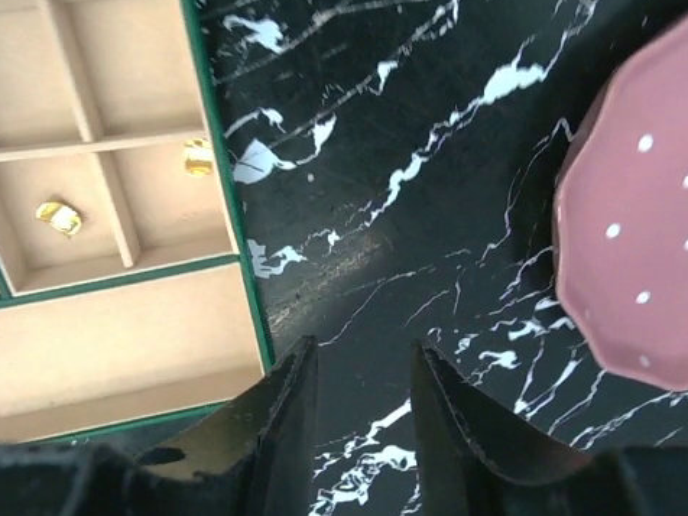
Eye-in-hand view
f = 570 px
Depth comparison of point x=575, y=388 and point x=654, y=16: the farther is point x=575, y=388.
Depth comparison of point x=268, y=389 and point x=646, y=113: the farther is point x=646, y=113.
Depth comparison of point x=658, y=172 and point x=406, y=490: the farther is point x=406, y=490.
From the lens, point x=658, y=425 is about 32.5 cm away.
Going straight from point x=406, y=490 to point x=646, y=113 covers 22.6 cm.
